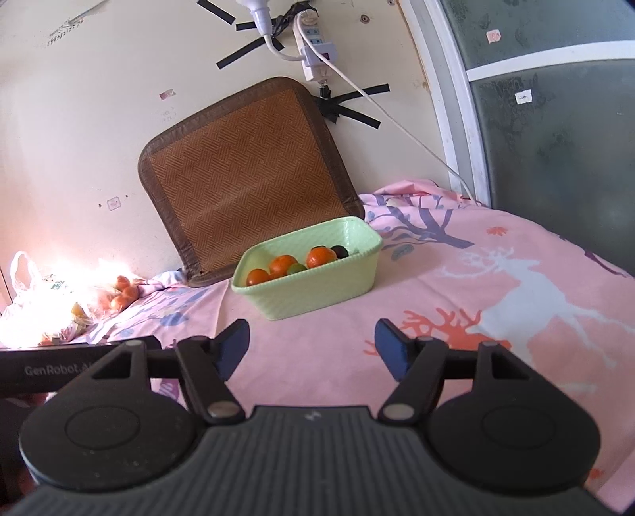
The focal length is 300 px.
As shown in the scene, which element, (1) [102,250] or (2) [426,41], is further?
(1) [102,250]

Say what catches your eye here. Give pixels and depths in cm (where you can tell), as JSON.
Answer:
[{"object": "frosted glass door", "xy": [555, 119]}, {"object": "white power strip", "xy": [315, 71], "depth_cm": 49.1}, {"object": "clear plastic bag", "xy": [23, 278]}]

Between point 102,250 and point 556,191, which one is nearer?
point 556,191

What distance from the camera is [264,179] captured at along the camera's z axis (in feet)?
1.849

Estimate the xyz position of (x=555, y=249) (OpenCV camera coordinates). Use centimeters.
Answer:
(29.0, -0.7, 26.4)

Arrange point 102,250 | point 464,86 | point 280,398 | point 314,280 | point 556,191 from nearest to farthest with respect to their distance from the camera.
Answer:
point 280,398 < point 314,280 < point 556,191 < point 464,86 < point 102,250

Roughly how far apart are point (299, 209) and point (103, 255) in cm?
47.5

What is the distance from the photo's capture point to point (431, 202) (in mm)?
559

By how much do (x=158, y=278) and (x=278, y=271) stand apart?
35.3 centimetres

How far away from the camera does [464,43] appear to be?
401 millimetres

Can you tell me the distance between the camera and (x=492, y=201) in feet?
1.760

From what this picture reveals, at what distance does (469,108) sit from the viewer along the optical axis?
0.475 meters

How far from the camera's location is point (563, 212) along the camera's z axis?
363 mm

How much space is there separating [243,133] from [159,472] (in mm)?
576

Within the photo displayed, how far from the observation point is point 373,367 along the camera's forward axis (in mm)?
221

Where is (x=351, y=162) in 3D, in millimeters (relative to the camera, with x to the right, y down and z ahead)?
(84, -196, 598)

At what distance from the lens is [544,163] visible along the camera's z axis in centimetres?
36.7

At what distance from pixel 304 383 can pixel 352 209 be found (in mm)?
426
